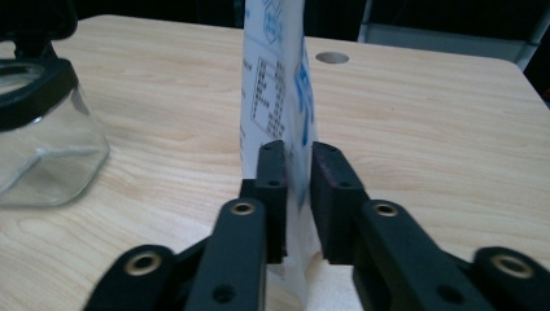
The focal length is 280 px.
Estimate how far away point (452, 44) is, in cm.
136.7
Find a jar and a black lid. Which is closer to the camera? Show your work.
Jar: at (53, 147), depth ≈ 25.2 cm
Black lid: at (27, 103), depth ≈ 15.7 cm
Depths: 15.7 < 25.2
Closer to the camera: black lid
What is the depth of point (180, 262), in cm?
6.0
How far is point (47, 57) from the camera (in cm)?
19.9
